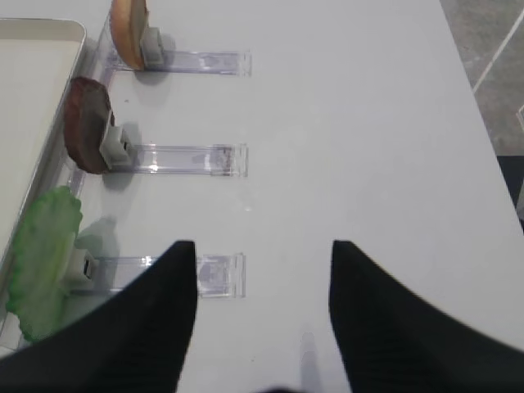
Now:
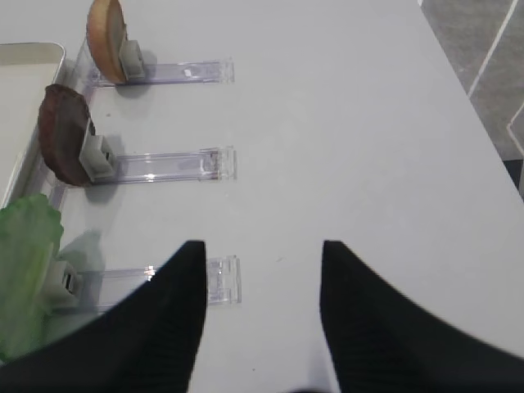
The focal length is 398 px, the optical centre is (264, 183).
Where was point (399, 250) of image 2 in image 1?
[395, 260]
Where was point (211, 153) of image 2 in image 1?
[224, 149]
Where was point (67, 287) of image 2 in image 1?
[85, 273]
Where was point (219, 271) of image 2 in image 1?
[225, 266]
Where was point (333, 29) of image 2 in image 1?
[353, 26]
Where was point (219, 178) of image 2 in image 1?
[230, 174]
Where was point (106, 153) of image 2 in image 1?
[124, 143]
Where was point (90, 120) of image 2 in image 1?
[111, 112]
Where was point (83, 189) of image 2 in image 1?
[100, 175]
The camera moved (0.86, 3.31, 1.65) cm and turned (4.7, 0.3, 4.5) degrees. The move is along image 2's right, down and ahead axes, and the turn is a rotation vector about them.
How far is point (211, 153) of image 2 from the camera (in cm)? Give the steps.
In image 1: (224, 149)
Lens distortion: small
Without the rotation = (224, 149) rotated by (-4.7, -0.3, -4.5) degrees = (221, 185)
Disparity in y = 185 − 153 = 32 px
Pixels from centre = 185 − 183 = 2 px
Depth = (focal length × move down − pixels from centre × move ahead) ÷ disparity = (398 × 3.31 − 2 × 1.65) ÷ 32 = (1317.38 − 3.3) ÷ 32 = 1314.08 ÷ 32 = 41.1 cm
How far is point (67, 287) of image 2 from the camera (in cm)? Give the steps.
In image 1: (85, 273)
Lens distortion: small
Without the rotation = (85, 273) rotated by (-4.7, -0.3, -4.5) degrees = (87, 323)
Disparity in y = 323 − 287 = 36 px
Pixels from centre = 323 − 183 = 140 px
Depth = (focal length × move down − pixels from centre × move ahead) ÷ disparity = (398 × 3.31 − 140 × 1.65) ÷ 36 = (1317.38 − 231) ÷ 36 = 1086.38 ÷ 36 = 30.2 cm
